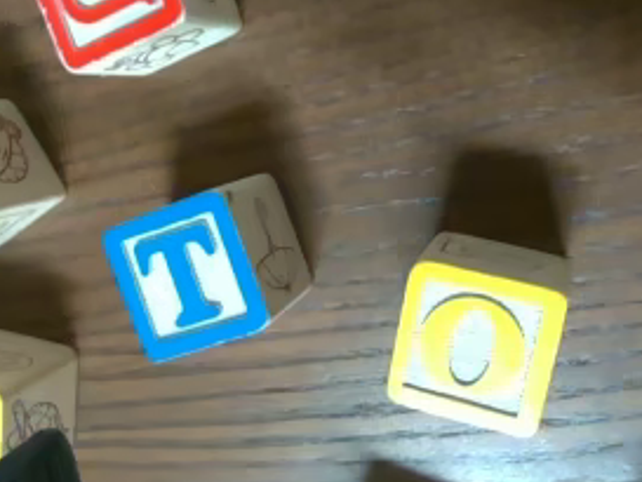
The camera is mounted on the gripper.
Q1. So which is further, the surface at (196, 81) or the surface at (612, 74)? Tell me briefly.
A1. The farther one is the surface at (196, 81).

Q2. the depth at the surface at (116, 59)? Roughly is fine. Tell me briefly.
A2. Roughly 16 cm from the viewpoint.

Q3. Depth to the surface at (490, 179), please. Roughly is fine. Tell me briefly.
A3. It's 17 cm away.

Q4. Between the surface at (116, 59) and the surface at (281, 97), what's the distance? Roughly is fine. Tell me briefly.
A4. 4 cm

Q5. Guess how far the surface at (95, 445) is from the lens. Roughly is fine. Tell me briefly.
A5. Looks like 21 cm.

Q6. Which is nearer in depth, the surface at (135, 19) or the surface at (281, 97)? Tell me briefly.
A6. The surface at (135, 19) is closer.

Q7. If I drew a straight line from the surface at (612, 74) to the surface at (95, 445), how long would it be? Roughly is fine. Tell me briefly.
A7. Roughly 16 cm in a straight line.

